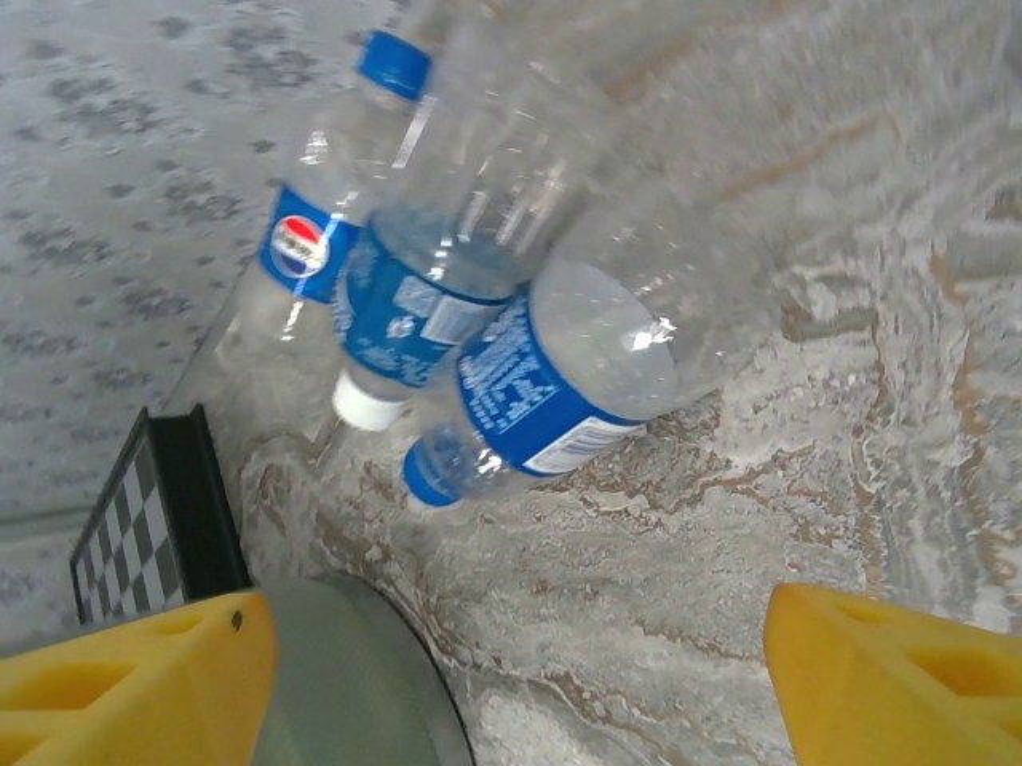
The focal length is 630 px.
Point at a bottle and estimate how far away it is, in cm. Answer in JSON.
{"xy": [644, 310], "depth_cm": 17.2}
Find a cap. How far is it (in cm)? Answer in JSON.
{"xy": [395, 64], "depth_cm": 25.0}
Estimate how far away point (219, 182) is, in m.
0.389
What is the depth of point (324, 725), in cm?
25.8
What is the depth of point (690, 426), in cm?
20.6
